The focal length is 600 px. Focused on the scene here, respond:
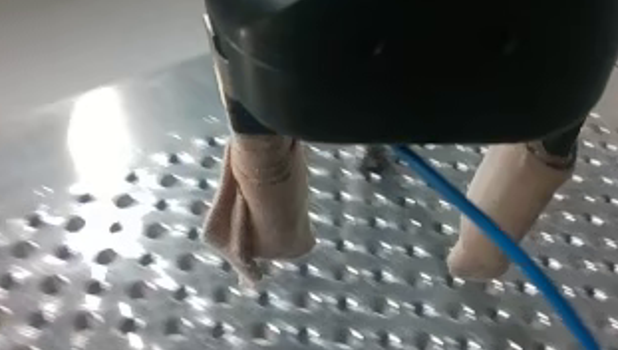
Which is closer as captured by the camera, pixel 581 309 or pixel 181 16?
pixel 581 309

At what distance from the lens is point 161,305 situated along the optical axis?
20.9 centimetres

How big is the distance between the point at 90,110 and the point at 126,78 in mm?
32

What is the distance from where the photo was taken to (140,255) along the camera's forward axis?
0.224m

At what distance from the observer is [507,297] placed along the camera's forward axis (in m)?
0.224

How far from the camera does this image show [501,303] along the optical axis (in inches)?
8.71

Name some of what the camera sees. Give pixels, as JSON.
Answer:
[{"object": "cable", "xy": [529, 265]}]

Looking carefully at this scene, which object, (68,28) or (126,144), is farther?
(68,28)

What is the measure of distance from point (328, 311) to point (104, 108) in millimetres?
148

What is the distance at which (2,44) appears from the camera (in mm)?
320

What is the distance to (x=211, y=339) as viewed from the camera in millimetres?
200

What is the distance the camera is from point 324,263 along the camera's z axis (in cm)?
22.9

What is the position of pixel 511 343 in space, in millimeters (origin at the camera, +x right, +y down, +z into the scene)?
(72, 60, 209)

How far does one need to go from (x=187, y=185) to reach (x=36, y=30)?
14.5 cm

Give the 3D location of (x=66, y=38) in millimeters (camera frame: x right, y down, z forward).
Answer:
(-126, -71, 331)

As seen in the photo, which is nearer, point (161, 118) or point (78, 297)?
point (78, 297)

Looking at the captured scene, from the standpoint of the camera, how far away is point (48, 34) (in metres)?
0.332
